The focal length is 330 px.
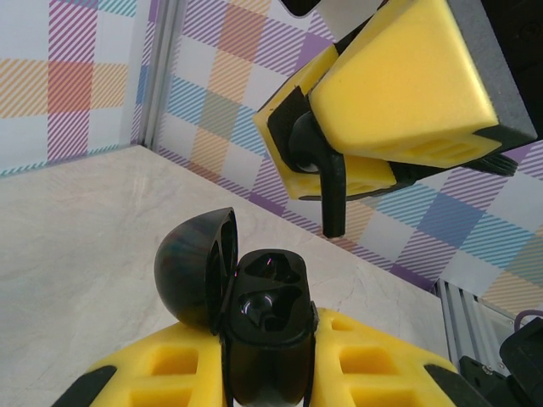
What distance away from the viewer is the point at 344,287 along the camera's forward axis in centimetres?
55.1

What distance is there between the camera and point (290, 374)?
6.8 cm

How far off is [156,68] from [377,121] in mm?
768

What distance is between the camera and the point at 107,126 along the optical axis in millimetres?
702

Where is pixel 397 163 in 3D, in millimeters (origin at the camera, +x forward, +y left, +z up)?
(128, -51, 16)

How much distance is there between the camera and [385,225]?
690 mm

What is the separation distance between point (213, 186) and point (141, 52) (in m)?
0.324

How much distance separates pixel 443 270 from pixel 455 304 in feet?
0.264

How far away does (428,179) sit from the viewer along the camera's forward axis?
0.631 meters

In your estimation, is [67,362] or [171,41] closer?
[67,362]

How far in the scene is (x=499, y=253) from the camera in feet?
2.058

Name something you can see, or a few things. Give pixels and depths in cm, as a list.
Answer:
- black charging case [265,293]: 8.2 cm
- black earbud [333,191]: 7.9 cm

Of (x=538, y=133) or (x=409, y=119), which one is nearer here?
(x=409, y=119)

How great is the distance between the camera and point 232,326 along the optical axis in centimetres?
7.1

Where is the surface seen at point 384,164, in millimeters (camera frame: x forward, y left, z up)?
(121, -43, 14)

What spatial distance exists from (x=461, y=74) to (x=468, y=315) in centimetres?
65.8

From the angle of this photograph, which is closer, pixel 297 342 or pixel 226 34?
pixel 297 342

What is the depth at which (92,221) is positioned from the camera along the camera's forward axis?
19.06 inches
